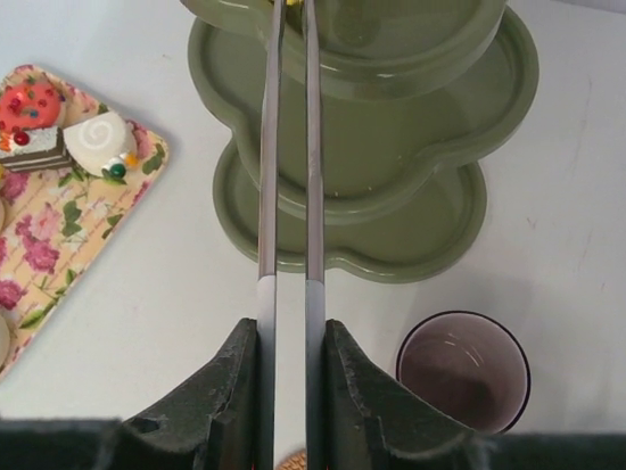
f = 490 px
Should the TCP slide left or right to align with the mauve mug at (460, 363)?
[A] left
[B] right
[B]

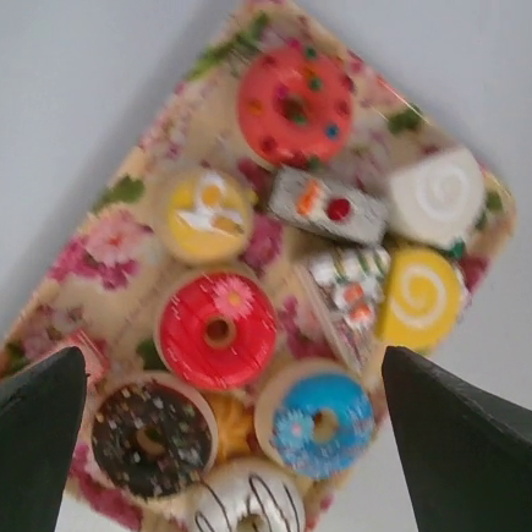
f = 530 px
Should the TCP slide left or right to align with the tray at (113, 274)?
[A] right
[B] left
[B]

